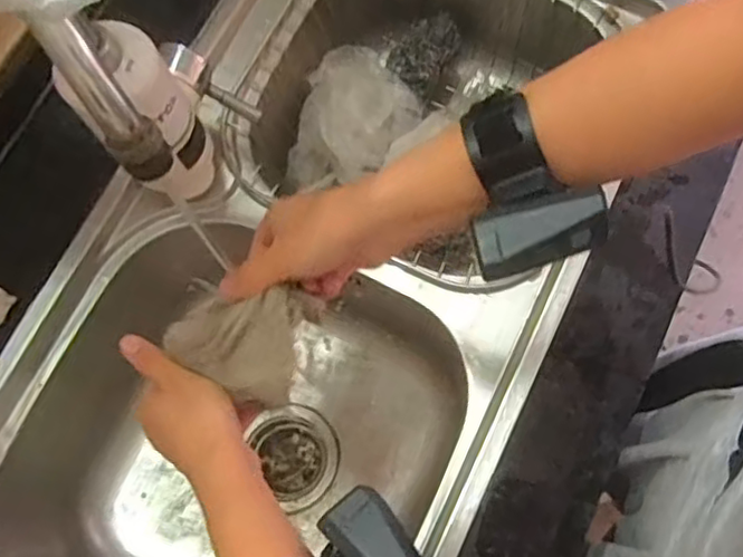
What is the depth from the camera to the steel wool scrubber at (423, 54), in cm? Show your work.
Edges: (429, 16), (429, 106)
True size across the view ≈ 9.6 cm
Apparent size = 106 − 16 = 90 px
Focal length ≈ 700 px
Depth = focal length × true size / apparent size = 700 × 9.6 / 90 = 74.7 cm
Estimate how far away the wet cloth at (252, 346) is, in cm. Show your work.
Edges: (161, 346), (300, 346)
True size across the view ≈ 8.6 cm
Apparent size = 300 − 161 = 139 px
Depth = focal length × true size / apparent size = 700 × 8.6 / 139 = 43.3 cm
